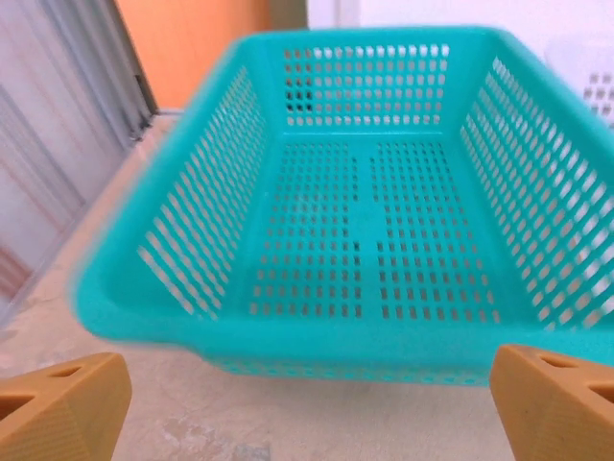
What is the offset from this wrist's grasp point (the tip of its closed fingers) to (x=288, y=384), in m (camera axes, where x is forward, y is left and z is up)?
(0.152, 0.011, -0.069)

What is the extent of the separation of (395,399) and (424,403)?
0.058 feet

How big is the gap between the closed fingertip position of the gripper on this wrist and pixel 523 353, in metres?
0.050

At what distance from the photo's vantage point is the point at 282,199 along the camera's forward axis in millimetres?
355

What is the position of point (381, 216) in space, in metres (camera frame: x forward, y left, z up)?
(0.330, -0.069, 0.010)

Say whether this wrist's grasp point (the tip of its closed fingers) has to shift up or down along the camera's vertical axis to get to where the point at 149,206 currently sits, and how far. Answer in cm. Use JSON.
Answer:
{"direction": "up", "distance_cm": 4.7}

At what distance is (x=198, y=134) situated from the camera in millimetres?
280

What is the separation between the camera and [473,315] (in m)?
0.259

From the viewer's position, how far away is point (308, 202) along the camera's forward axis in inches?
13.79

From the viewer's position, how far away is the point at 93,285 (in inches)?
6.89

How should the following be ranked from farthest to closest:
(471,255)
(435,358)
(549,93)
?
(471,255), (549,93), (435,358)

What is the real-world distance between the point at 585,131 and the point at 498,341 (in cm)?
15.7

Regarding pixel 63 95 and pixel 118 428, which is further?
pixel 63 95

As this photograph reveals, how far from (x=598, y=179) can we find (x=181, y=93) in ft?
5.221

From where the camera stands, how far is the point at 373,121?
0.407 metres

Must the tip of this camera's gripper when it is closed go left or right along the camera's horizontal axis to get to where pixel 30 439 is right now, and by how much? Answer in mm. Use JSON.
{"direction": "left", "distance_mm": 47}

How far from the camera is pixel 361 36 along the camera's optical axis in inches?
14.29

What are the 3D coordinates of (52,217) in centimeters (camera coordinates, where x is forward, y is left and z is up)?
(40.8, 27.7, 1.2)

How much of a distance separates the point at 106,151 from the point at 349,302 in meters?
0.386

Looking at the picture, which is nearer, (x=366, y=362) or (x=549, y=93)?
(x=366, y=362)

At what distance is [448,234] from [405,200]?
5.3 centimetres

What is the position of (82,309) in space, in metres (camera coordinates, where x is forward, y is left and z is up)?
(0.167, 0.099, -0.037)

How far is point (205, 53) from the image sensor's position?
151.2 centimetres

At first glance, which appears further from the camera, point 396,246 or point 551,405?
point 396,246

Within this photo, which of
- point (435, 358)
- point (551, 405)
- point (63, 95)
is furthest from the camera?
point (63, 95)

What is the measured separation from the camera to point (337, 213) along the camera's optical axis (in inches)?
13.26

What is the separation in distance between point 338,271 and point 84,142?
1.162 ft
